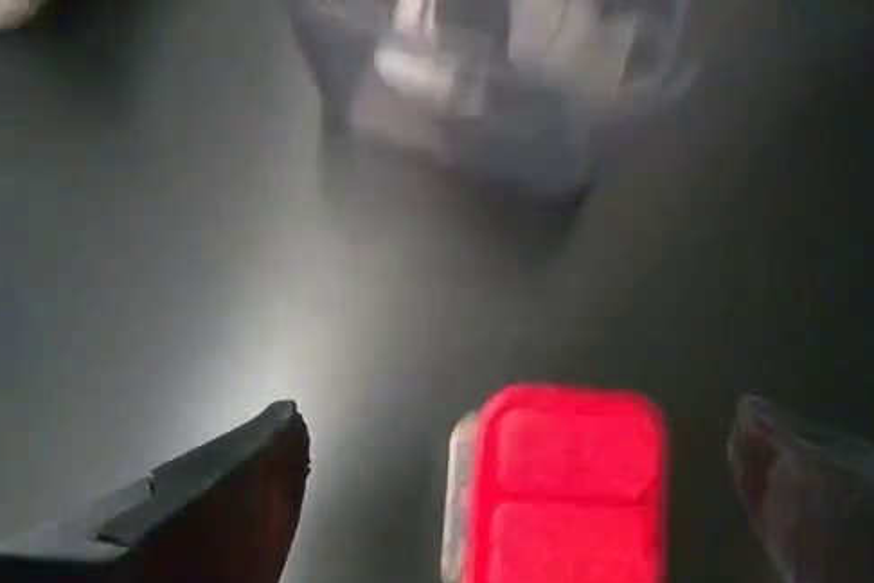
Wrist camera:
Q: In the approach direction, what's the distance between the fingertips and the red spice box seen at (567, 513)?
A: Something like 0.030 m.
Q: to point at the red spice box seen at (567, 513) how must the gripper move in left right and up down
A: Shift 0.016 m to the right and 0.041 m down.
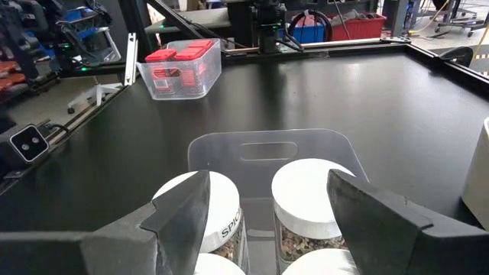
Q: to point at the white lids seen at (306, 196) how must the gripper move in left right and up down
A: Shift 0.017 m to the right and 0.012 m down.
